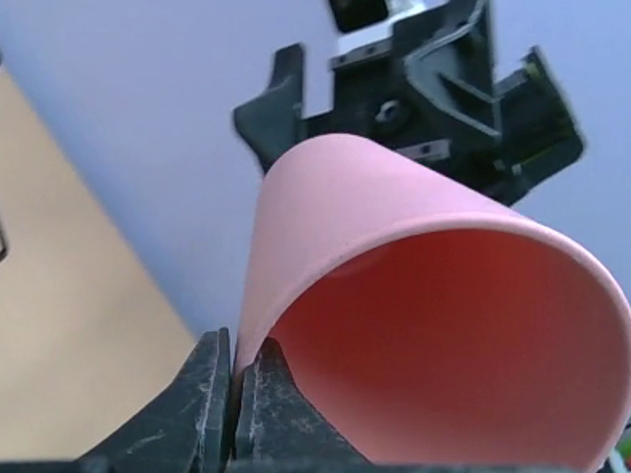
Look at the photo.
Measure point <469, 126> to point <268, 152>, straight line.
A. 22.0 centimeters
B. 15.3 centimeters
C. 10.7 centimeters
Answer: C. 10.7 centimeters
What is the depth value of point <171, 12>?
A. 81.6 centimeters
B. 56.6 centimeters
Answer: A. 81.6 centimeters
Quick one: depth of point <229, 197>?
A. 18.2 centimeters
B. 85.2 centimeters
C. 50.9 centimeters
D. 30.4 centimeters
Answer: B. 85.2 centimeters
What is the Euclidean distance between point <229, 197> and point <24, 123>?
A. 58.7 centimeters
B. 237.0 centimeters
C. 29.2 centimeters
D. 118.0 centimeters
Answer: C. 29.2 centimeters
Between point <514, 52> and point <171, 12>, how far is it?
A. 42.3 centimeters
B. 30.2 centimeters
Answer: A. 42.3 centimeters
